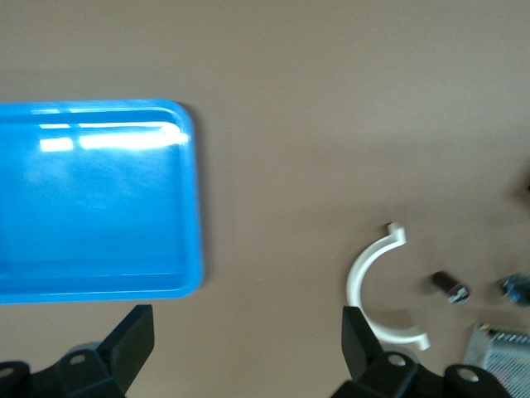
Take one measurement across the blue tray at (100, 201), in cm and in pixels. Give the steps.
Real size ≈ 26.2 cm
Opposite edges: (95, 101), (101, 300)
Apparent size = √((101 - 95)² + (300 - 101)²) = 199 px
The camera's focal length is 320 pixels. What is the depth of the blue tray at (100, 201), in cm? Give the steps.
Distance from the camera = focal length · real size / apparent size = 320 · 26.2 / 199 = 42.1 cm
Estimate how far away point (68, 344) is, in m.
0.476
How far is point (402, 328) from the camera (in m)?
0.493
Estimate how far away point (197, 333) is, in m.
0.481
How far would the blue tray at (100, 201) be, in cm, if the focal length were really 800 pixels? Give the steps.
Distance from the camera = focal length · real size / apparent size = 800 · 26.2 / 199 = 105.3 cm
